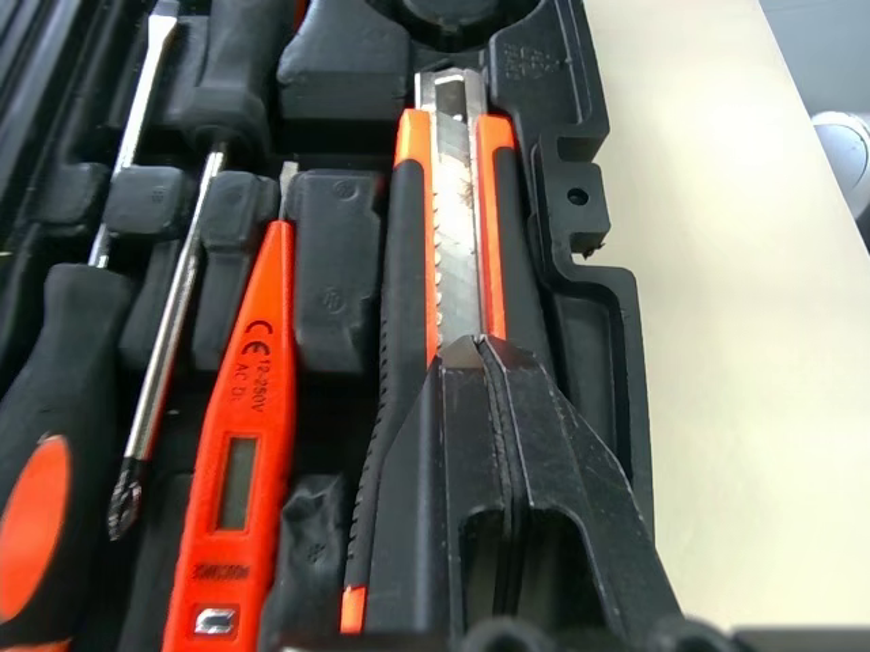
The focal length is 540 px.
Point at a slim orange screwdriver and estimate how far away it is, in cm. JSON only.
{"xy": [238, 469], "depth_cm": 10.2}
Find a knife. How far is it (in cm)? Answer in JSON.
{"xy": [443, 258], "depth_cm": 11.4}
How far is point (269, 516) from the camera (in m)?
0.10
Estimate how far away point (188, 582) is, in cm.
9.5
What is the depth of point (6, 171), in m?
0.12
